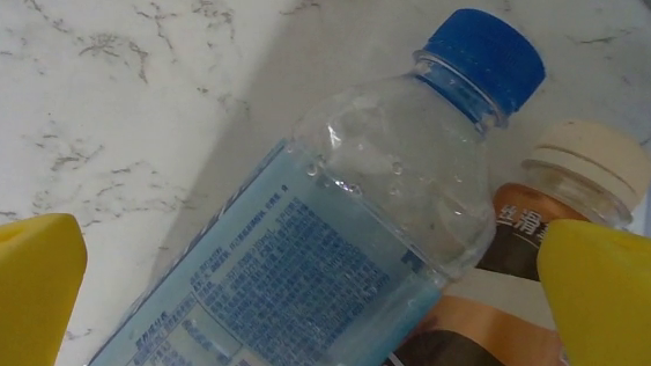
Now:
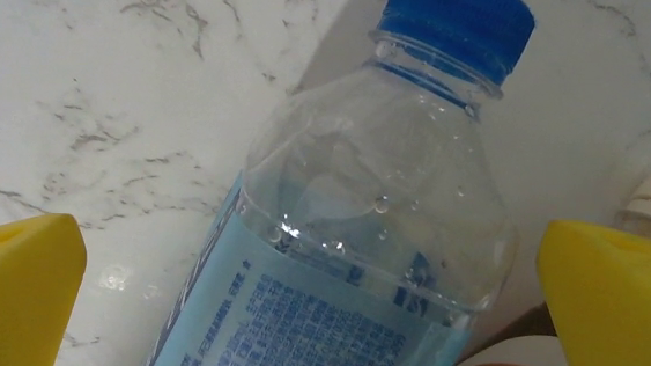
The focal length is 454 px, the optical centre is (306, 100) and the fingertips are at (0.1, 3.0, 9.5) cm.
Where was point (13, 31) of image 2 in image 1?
out of view
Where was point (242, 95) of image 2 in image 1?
[183, 108]
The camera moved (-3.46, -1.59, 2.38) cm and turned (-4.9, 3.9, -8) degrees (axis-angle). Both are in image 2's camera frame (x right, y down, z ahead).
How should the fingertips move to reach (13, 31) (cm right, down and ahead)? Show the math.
Match in image 1: out of view, so can't triangulate
Depth by eye ≈ 12.5 cm
Right of the camera = (x - centre x) · depth / focal length = (13 - 306) · 12.5 / 454 = -8.1 cm
Down from the camera = (y - centre y) · depth / focal length = (31 - 100) · 12.5 / 454 = -1.9 cm
Offset = (right, down, depth) - fingertips = (-8.1, -1.9, 12.5) - (0.1, 3.0, 9.5) = (-8.2, -4.9, 3.0) cm
Between the fingers? no
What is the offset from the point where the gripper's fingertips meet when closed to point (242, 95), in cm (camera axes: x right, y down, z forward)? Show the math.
Match in image 1: (183, 108)
Lens distortion: small
With the camera's turn undone = (183, 108) rotated by (4.9, -3.9, 8) degrees = (152, 49)
Shift in x = 152 - 242 = -90 px
Pixels from centre = 152 - 306 = -154 px
Depth = (focal length · move right - pixels from centre · move ahead) / shift = (454 · (-3.46) - (-154) · 2.38) / (-90) = (-1570.84 - (-366.52)) / (-90) = -1204.32 / (-90) = 13.4 cm
Right of the camera = (x - centre x) · depth / focal length = (242 - 306) · 13.4 / 454 = -1.9 cm
Down from the camera = (y - centre y) · depth / focal length = (95 - 100) · 13.4 / 454 = -0.1 cm
Offset = (right, down, depth) - fingertips = (-1.9, -0.1, 13.4) - (0.1, 3.0, 9.5) = (-2.0, -3.1, 3.9) cm
Between the fingers? no
